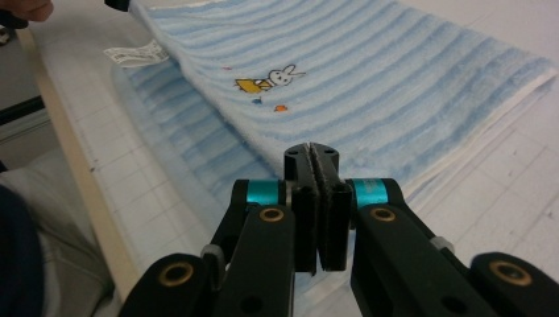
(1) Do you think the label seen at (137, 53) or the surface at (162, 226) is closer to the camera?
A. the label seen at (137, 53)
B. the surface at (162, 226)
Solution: B.
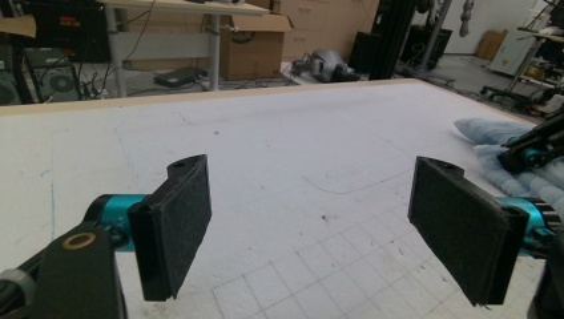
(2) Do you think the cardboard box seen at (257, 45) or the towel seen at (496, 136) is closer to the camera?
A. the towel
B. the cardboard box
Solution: A.
